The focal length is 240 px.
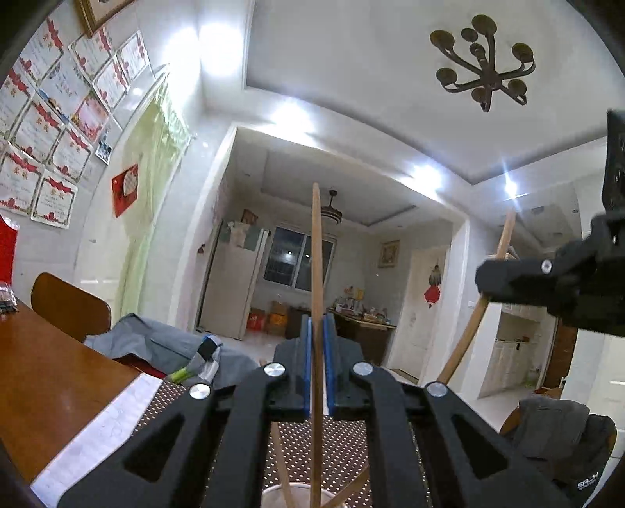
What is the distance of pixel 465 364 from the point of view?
2504 mm

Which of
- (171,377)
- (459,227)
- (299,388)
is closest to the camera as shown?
(299,388)

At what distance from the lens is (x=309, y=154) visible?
92.67 inches

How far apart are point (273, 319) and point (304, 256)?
1364mm

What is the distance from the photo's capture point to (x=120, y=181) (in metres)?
1.156

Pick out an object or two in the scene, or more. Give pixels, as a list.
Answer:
- cup (297,494)

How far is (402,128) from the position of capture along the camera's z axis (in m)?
1.874

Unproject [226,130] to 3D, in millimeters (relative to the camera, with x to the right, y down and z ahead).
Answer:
(-865, -1287, 2001)

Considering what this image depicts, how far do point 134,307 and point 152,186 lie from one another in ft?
3.397

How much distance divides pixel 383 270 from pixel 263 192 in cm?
270.6

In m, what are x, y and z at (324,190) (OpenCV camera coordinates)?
(0.160, -1.136, 3.741)

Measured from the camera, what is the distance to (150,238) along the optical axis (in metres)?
1.724

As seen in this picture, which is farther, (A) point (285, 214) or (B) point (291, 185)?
(A) point (285, 214)

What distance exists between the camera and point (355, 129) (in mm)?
1995

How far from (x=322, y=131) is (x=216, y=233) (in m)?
2.076

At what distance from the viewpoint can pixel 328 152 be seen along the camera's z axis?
88.72 inches

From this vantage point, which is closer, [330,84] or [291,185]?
[330,84]

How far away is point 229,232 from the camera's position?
11.092 ft
